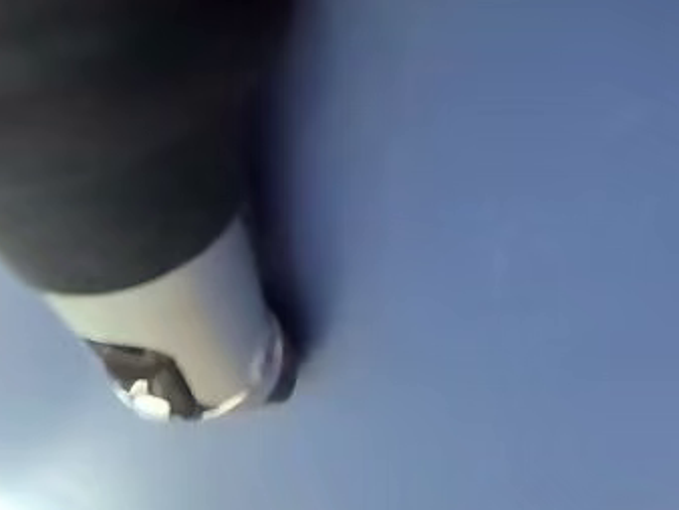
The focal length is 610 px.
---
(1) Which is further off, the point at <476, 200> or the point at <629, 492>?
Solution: point at <629, 492>
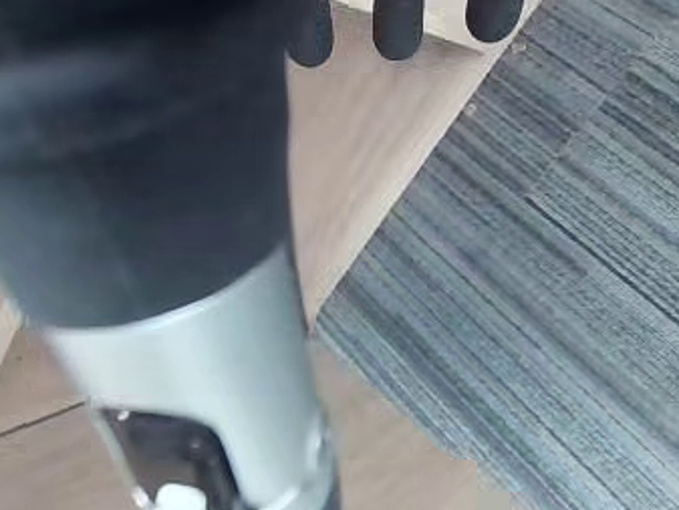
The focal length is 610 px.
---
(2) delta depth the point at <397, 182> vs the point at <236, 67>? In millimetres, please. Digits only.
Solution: 695
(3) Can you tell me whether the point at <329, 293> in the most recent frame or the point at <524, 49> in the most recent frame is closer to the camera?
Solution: point at <524, 49> in the most recent frame
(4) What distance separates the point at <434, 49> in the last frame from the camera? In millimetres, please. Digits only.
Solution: 655
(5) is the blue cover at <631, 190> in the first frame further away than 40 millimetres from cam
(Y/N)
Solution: Y
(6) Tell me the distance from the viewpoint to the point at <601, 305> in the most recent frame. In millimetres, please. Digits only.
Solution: 660
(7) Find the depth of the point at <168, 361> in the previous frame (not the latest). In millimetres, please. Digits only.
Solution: 62
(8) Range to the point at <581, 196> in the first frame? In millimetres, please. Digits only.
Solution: 85
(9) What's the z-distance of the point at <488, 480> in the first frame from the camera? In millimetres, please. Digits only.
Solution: 129
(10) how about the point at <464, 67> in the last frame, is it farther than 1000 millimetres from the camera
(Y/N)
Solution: N
